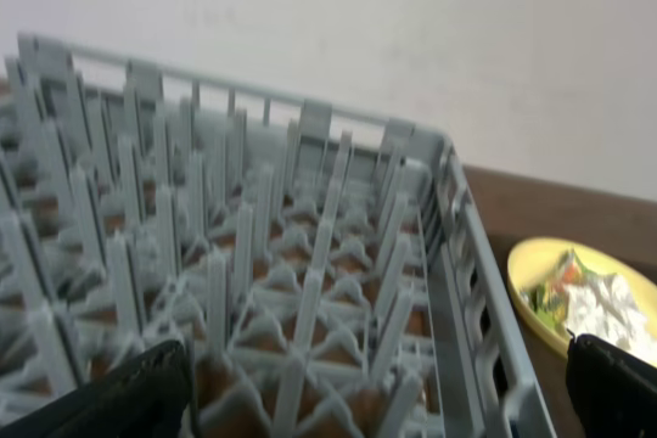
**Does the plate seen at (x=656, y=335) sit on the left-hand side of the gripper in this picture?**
Nope.

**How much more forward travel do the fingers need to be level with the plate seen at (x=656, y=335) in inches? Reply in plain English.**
Roughly 8.6 in ahead of the tips.

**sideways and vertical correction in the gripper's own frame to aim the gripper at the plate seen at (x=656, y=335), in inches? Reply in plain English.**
The gripper should go 10.7 in right and 7.6 in down.

